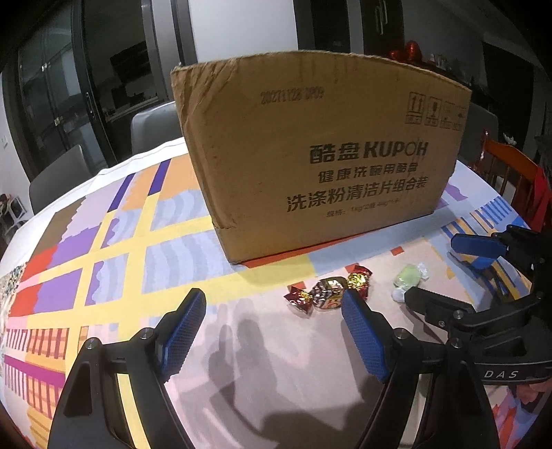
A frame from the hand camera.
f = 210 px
1. Depth-wise, which is further back, the surface at (x=258, y=395) or the surface at (x=296, y=330)?
The surface at (x=296, y=330)
2. For this image, determine the depth of the surface at (x=209, y=270). I need it in m.
Roughly 0.175 metres
3. How far away does the surface at (x=375, y=394) sit from the point where this was shot in m?
Roughly 0.093 metres
4. Say whether the surface at (x=147, y=318) is located less than 0.067 metres from the camera that shot this.
No
5. distance from camera to the surface at (x=311, y=412) in m?
Roughly 0.092 metres
6. So how far away from us is the surface at (x=255, y=338) in this picture in m?
Roughly 0.131 metres
